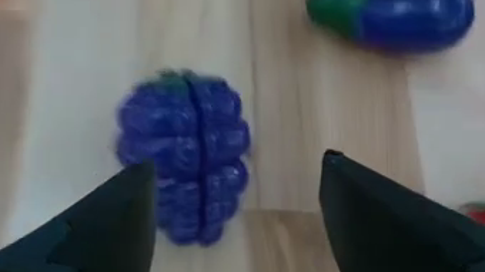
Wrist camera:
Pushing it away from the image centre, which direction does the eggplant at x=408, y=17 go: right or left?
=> right
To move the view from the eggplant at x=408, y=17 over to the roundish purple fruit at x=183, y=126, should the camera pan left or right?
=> left
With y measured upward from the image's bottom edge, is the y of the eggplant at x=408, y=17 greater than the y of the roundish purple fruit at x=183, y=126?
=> yes
